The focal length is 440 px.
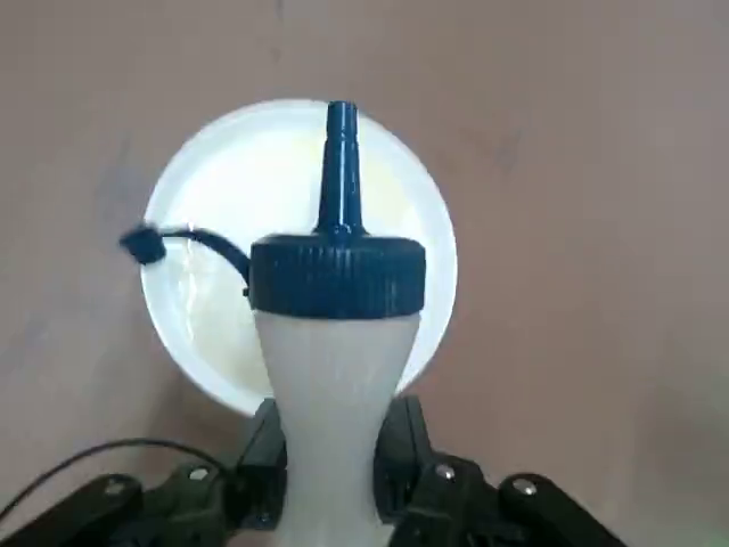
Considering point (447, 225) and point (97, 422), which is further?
point (447, 225)

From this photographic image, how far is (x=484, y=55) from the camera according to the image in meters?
0.334

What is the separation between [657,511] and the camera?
1.195 ft

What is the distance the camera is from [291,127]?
0.839ft

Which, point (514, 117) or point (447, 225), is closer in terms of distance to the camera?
point (447, 225)

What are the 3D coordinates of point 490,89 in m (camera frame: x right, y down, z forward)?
(0.093, -0.144, 0.334)

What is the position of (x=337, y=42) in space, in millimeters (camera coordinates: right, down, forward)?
(-20, -156, 290)

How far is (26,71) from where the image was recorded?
0.739ft

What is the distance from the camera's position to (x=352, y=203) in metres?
0.111

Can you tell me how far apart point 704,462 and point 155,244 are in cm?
47.7

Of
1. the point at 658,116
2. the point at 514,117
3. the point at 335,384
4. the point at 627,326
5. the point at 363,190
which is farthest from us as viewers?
the point at 658,116

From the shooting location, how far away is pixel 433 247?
287 millimetres

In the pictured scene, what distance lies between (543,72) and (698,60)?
20.4cm

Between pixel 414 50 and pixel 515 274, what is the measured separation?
177 millimetres

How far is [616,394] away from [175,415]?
331 millimetres

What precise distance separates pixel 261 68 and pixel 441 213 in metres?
0.144

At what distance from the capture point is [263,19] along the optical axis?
0.273 metres

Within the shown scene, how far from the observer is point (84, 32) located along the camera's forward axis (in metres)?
0.237

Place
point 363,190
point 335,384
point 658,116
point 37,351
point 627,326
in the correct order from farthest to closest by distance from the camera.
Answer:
point 658,116, point 627,326, point 363,190, point 37,351, point 335,384

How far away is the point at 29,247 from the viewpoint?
220 mm

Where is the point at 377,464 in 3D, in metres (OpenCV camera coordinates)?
(0.003, 0.049, 0.115)

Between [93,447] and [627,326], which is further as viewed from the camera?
[627,326]

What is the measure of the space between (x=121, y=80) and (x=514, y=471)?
0.354 m
